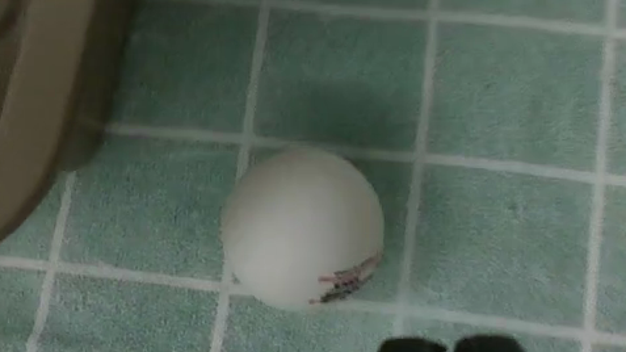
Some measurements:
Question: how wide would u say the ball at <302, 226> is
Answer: 40 mm.

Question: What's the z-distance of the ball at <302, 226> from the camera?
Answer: 282 mm.

